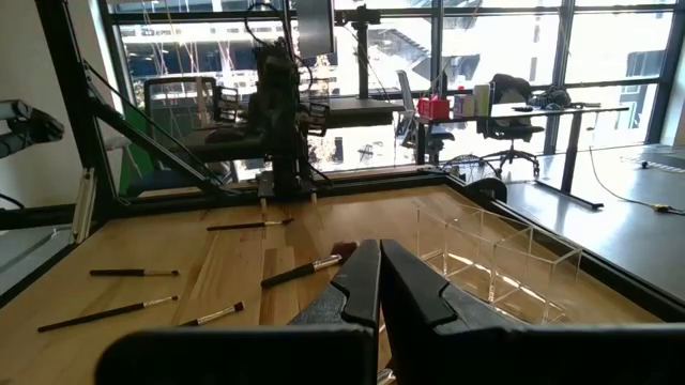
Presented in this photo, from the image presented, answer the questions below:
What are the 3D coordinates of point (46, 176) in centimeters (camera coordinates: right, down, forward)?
(-218.4, -11.5, 248.3)

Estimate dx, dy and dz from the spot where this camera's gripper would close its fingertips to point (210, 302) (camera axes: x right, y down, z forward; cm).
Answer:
(-17.6, 11.2, 30.3)

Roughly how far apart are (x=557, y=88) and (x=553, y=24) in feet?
4.203

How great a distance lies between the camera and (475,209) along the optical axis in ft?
2.094

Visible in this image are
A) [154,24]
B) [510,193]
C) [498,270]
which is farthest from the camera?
[510,193]

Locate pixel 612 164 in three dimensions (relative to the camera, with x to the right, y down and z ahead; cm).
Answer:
(282.8, -30.9, 370.0)

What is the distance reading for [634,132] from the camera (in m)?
3.939

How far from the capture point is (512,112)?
251.2 cm

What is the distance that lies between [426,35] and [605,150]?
8.164 feet

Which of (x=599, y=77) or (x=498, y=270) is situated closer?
(x=498, y=270)

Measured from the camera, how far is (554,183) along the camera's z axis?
3.220 m

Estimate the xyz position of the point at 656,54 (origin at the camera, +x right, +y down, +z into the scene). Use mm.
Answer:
(3331, -1508, 3741)

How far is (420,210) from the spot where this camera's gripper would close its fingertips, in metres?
0.565

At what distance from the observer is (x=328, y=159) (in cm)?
350.4

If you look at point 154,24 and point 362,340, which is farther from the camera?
point 154,24

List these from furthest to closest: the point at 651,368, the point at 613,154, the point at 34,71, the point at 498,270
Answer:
the point at 613,154, the point at 34,71, the point at 498,270, the point at 651,368

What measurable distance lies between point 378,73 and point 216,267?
328.6 cm

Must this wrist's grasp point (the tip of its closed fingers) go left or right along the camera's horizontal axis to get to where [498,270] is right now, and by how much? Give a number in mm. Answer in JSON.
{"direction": "right", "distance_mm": 182}

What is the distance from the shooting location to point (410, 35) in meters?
3.408

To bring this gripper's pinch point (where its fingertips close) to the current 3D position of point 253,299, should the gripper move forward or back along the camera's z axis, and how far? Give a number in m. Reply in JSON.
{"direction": "forward", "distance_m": 0.304}

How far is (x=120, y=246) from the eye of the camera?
564 millimetres

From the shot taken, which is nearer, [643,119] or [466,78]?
[466,78]

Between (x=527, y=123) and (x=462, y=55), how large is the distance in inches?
36.93

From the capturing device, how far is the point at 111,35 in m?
2.721

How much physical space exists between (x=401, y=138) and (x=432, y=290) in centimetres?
325.6

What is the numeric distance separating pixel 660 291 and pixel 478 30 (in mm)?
3663

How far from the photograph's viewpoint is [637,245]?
7.014 feet
